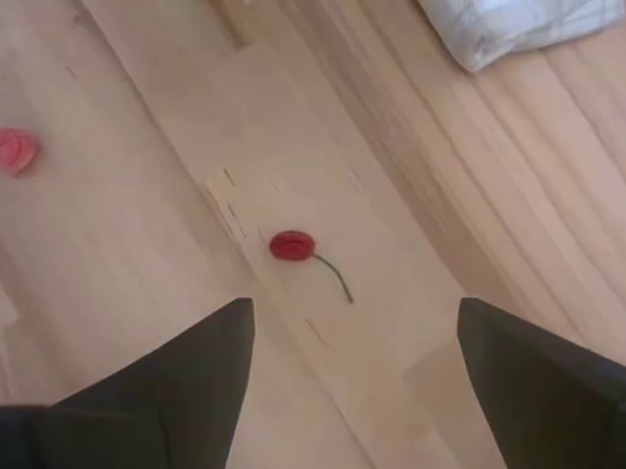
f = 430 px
By what amount is the spot at column 5, row 377 deeper than the spot at column 559, row 381 in m? Format: JSON
Answer:
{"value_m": 0.202}
Could you tell me how far apart the spot at column 537, row 286 and the spot at column 127, row 358 really are in m? Format: JSON
Answer:
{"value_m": 0.276}
Give the depth of the spot at column 353, row 83 relative to the camera. Report lengths in m. Format: JSON
Answer:
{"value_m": 0.295}
Check whether the distance from the camera to the spot at column 359, row 169 is below 0.43 metres. Format: JSON
Answer:
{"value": true}
